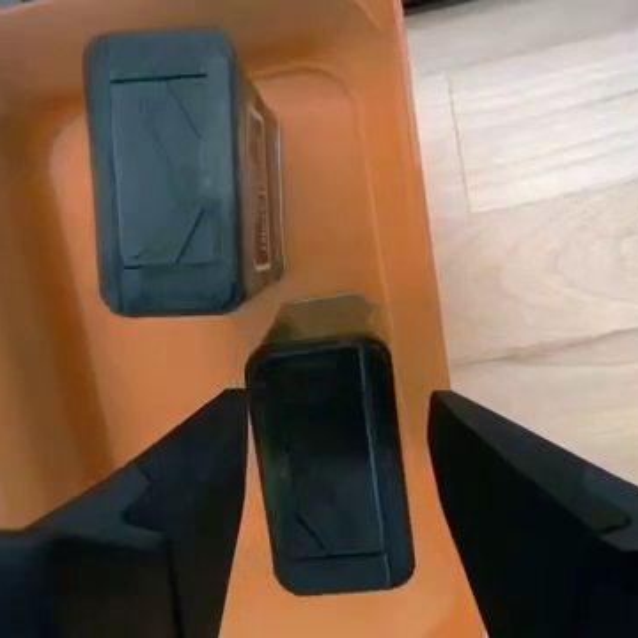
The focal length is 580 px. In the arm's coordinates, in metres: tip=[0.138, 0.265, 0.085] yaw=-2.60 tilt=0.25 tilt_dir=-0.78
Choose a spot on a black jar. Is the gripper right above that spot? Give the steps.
Black jar: pixel (323, 465)
Going straight down, the gripper lands at: (337, 418)
Gap right in the picture ≈ -0.003 m
Gap up in the picture ≈ -0.010 m
Picture right, in the arm's axes = (cos(yaw), sin(yaw)) = (cos(-2.60), sin(-2.60)) = (-0.857, -0.516)
Picture up, in the arm's axes = (-sin(yaw), cos(yaw)) = (0.516, -0.857)
Move = gap right × picture right + gap up × picture up = -0.003 × (-0.857, -0.516) + (-0.010) × (0.516, -0.857) = (-0.003, 0.010) m
New position = tip + move = (0.138, 0.265) + (-0.003, 0.010) = (0.135, 0.275) m
Distance to move = √((-0.003)² + 0.010²) = 0.010 m
Lined up (within 0.02 m)? 0.010 < 0.02, so yes
